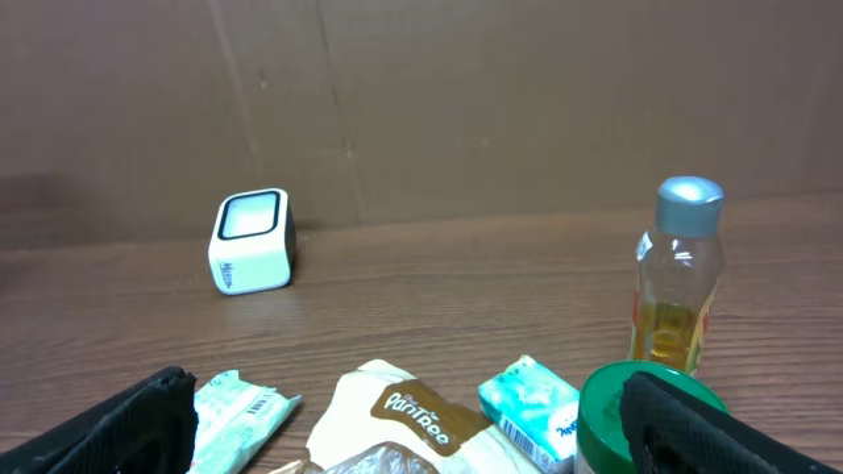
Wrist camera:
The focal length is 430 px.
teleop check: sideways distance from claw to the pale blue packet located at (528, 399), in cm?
7cm to the right to line up with the pale blue packet located at (528, 399).
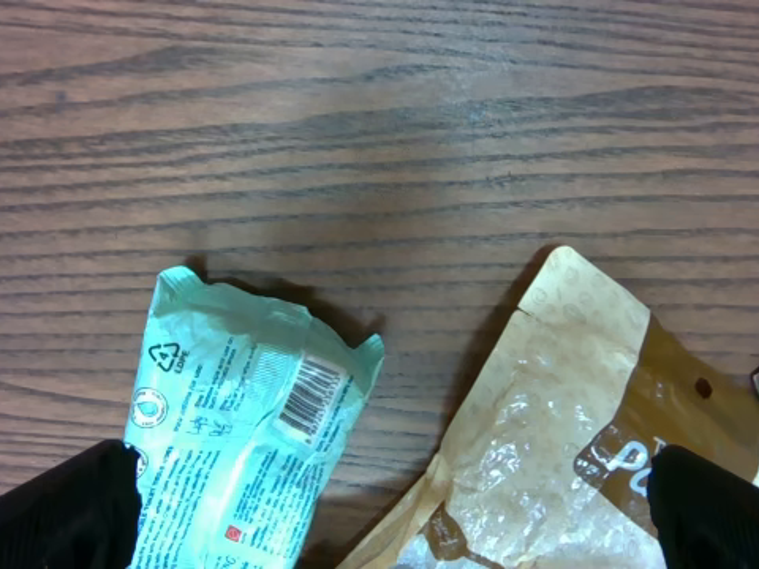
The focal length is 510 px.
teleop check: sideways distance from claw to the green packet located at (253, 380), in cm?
5cm to the left to line up with the green packet located at (253, 380).
